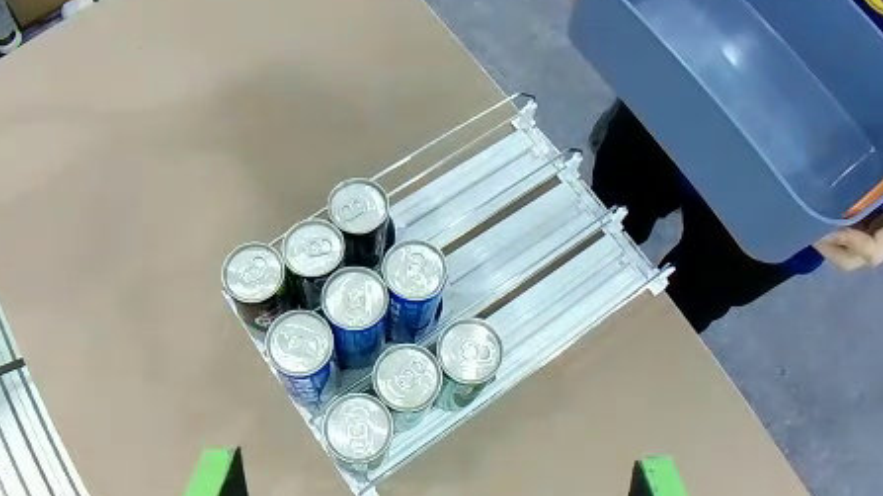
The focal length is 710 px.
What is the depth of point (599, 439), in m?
0.660
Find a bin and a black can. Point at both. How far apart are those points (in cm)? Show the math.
Bin: at (763, 78), depth ~ 55.3 cm
Black can: at (358, 206), depth ~ 58.9 cm
Offset across the image ~ 36.6 cm
Depth offset = 58.9 - 55.3 = 3.6 cm
Distance = sqrt(offset across the image**2 + depth offset**2) = sqrt(36.6**2 + 3.6**2) = 36.8 cm
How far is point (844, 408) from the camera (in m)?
1.645
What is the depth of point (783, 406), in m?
1.634
